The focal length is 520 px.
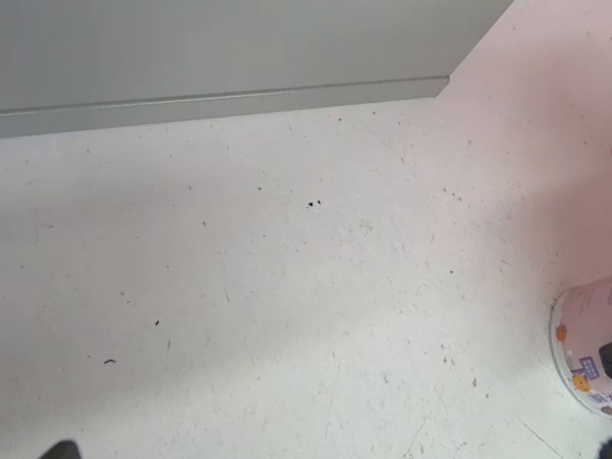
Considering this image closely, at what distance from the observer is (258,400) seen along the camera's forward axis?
26.1cm

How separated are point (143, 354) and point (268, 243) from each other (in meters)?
0.079

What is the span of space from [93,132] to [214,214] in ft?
0.243

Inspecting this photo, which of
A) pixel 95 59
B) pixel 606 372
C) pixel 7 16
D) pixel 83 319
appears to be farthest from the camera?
pixel 606 372

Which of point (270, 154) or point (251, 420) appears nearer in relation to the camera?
point (251, 420)

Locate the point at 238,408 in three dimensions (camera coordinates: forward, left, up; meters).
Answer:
(0.258, 0.031, -0.077)

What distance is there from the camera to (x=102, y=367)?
0.248m

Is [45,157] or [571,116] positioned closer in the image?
[45,157]

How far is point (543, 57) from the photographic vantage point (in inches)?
15.70

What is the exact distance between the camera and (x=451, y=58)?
312mm

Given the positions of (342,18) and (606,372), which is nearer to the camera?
(342,18)

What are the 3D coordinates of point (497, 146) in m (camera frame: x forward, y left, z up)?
(0.355, -0.135, 0.055)

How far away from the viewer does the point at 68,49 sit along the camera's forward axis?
0.720ft

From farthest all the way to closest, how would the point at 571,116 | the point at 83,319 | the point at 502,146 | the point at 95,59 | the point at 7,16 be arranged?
the point at 571,116 → the point at 502,146 → the point at 83,319 → the point at 95,59 → the point at 7,16

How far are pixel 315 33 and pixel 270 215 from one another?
9.5 centimetres

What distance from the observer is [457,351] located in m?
0.299

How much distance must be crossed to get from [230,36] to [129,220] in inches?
3.95

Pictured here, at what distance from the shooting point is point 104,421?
0.242 metres

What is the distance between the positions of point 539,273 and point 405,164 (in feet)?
0.356

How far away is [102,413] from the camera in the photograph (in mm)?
242

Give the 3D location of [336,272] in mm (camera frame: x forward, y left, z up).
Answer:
(293, -18, -21)

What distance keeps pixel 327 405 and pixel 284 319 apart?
4.5 centimetres

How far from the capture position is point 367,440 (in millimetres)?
270
